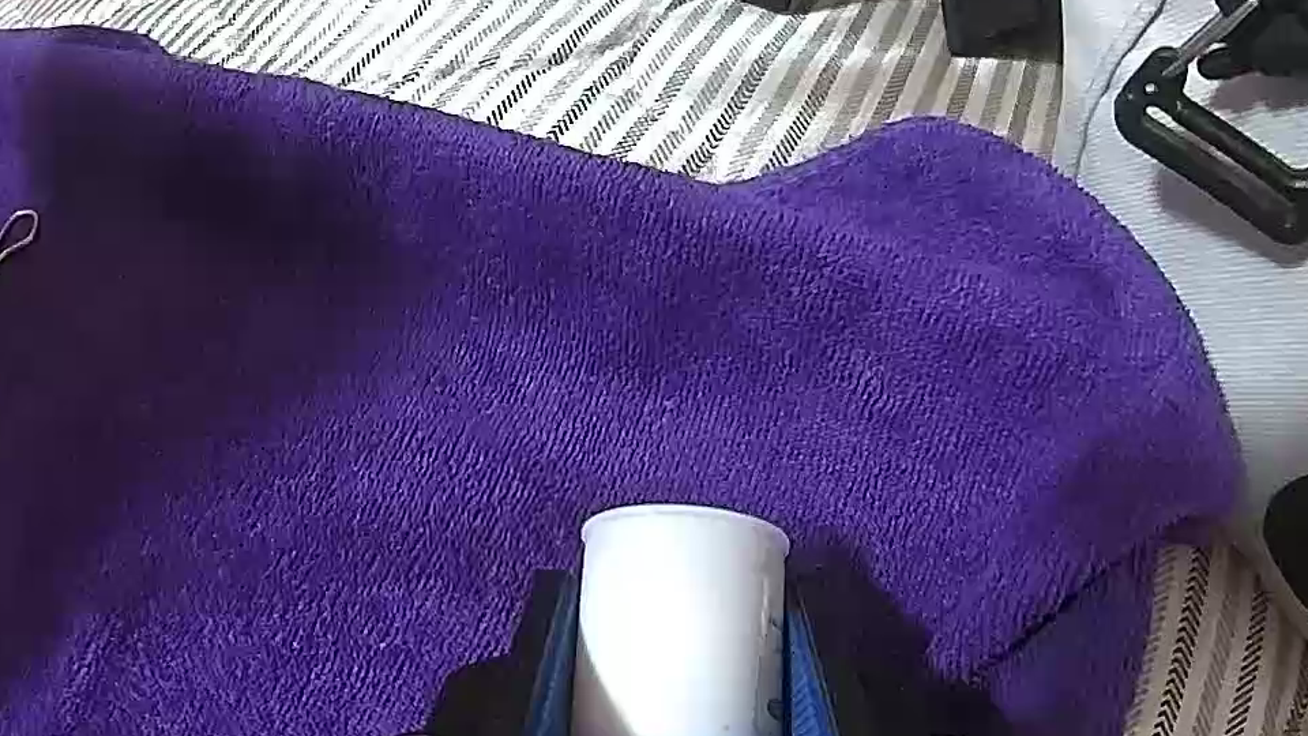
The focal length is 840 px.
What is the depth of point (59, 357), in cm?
14.9
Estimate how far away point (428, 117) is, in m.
0.137
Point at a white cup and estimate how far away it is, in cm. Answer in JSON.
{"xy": [681, 592], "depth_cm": 10.2}
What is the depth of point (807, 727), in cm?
8.8
